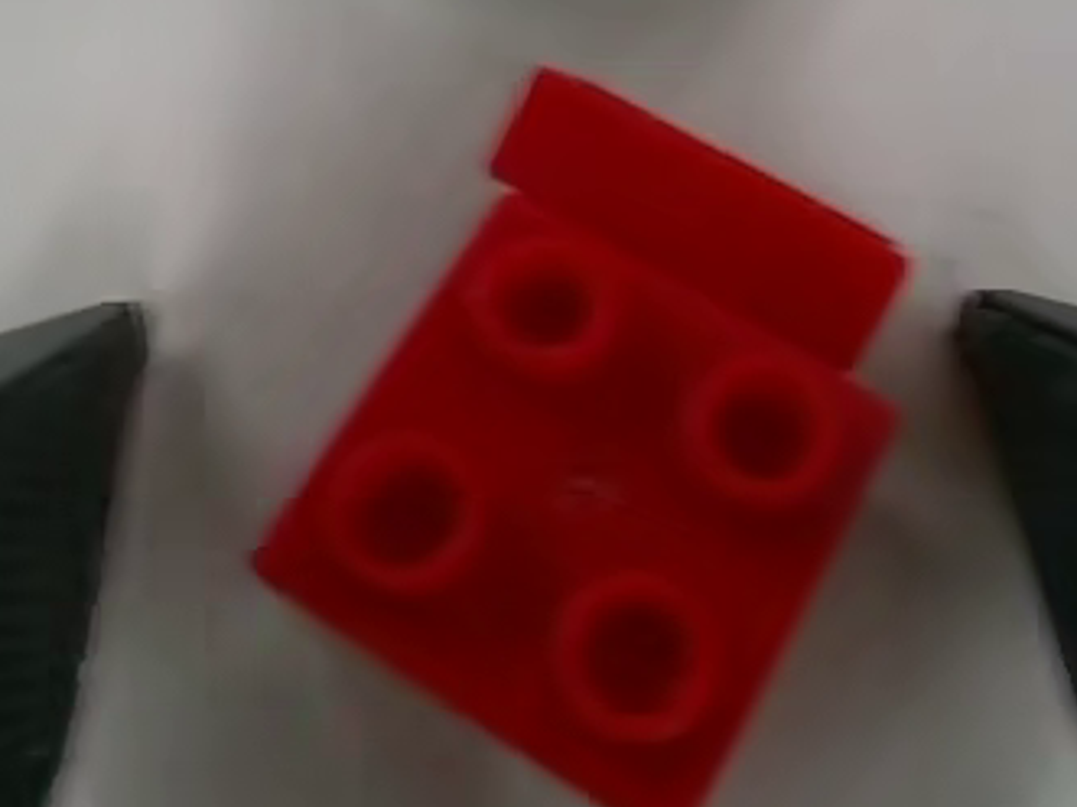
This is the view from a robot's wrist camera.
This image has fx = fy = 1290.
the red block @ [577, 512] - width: 3.3cm
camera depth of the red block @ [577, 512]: 8.6cm
